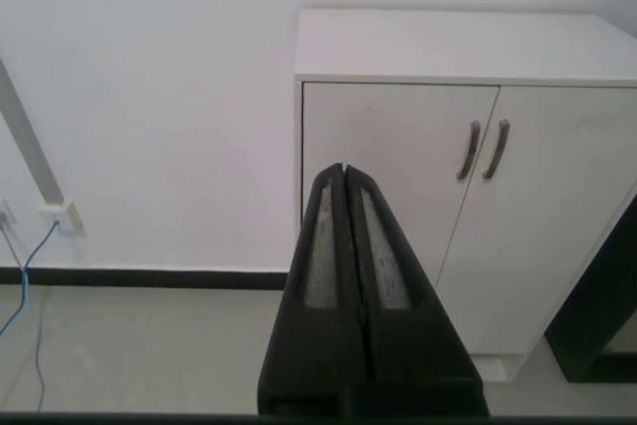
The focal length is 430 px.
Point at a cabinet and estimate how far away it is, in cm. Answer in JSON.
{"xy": [388, 154], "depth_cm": 59.1}
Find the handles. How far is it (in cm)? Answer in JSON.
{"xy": [472, 150], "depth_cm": 58.5}
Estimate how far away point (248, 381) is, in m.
1.055
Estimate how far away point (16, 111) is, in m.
0.862
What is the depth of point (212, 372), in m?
1.070
